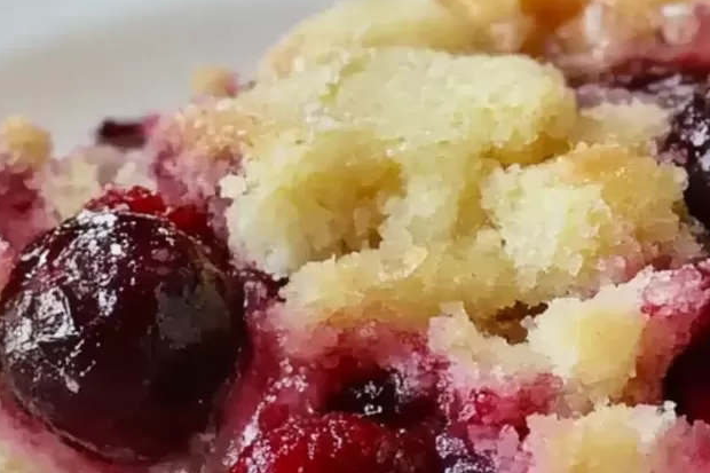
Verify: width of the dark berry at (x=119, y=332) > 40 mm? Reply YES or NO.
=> NO
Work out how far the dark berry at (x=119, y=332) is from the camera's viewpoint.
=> 226 mm
